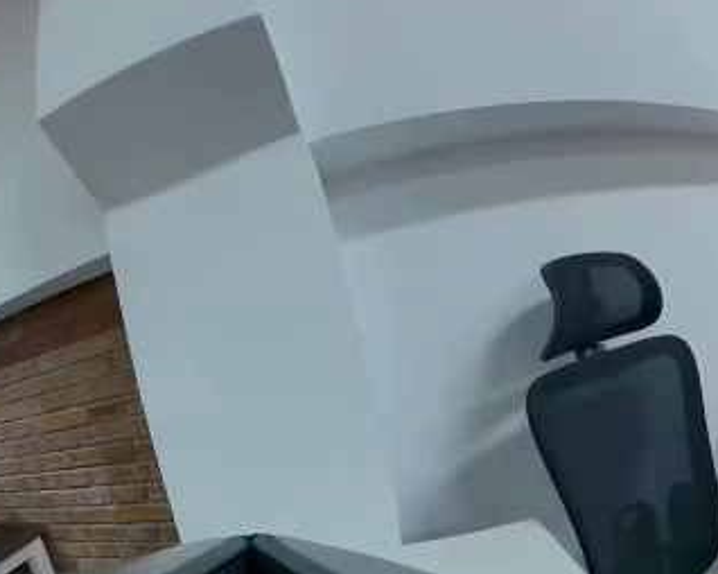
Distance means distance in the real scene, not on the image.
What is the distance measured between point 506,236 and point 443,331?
25.4 centimetres

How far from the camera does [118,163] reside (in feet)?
1.67

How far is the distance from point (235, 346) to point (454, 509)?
615 mm

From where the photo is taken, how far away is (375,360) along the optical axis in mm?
722

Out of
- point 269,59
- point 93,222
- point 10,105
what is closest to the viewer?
point 269,59

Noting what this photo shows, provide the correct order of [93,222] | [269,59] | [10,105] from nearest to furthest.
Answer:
[269,59] < [93,222] < [10,105]

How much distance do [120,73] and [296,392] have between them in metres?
0.58

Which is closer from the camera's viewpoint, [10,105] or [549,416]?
[549,416]

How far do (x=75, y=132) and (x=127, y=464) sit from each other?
2.521 ft

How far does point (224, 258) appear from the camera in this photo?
545 mm

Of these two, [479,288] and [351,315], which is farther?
[479,288]

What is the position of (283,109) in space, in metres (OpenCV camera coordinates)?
(-0.110, -0.298, 0.554)

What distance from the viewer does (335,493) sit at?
49.6 centimetres

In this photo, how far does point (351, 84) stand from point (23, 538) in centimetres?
145.1

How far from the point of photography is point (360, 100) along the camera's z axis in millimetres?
629

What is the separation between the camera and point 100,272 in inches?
25.53

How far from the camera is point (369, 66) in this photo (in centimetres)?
64.7

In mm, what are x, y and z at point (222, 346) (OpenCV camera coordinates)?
(-221, 93, 523)

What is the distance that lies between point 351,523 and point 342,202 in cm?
63.4

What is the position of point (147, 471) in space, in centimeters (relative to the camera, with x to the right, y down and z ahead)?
(-51.1, 44.7, 64.8)

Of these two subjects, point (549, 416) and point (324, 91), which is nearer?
point (549, 416)

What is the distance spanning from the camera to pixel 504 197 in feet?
2.60

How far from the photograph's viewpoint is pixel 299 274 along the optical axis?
1.800ft
